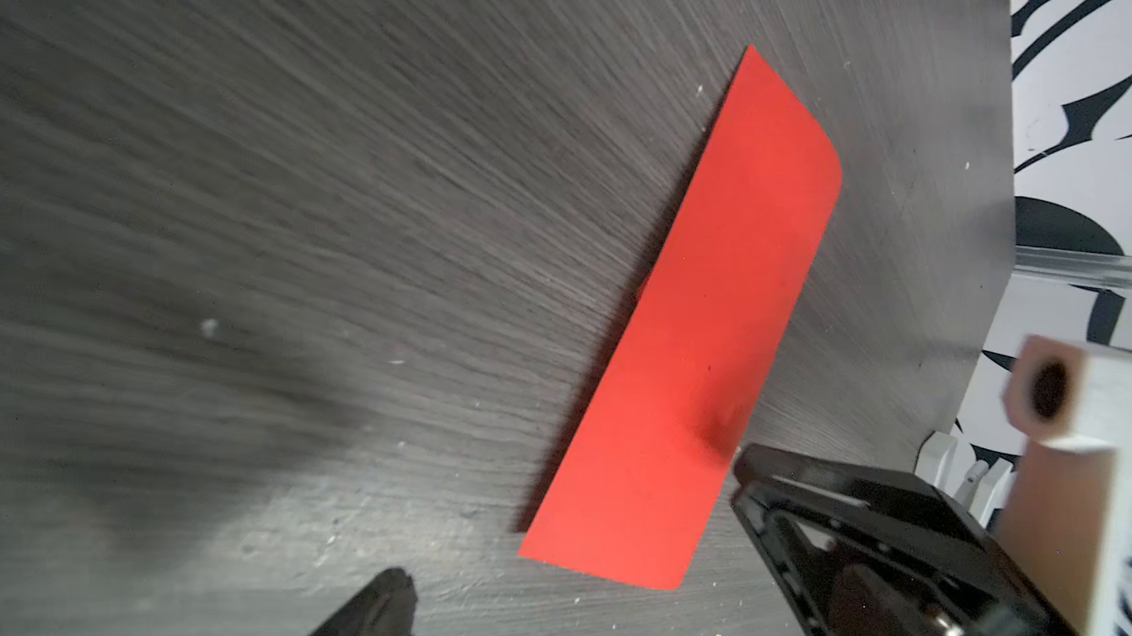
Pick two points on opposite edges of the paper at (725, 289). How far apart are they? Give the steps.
Physical size: about 21.8 cm
Opposite edges: (595, 576), (807, 110)
Apparent size = sqrt((807 - 595)^2 + (576 - 110)^2) = 512 px
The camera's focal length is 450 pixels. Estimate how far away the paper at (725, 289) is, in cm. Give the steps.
Depth = focal length * physical size / apparent size = 450 * 21.8 / 512 = 19.2 cm
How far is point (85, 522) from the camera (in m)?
0.086
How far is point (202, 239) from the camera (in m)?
0.087
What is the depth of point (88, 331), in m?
0.080
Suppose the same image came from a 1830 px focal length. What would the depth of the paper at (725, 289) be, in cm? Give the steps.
Depth = focal length * physical size / apparent size = 1830 * 21.8 / 512 = 77.9 cm
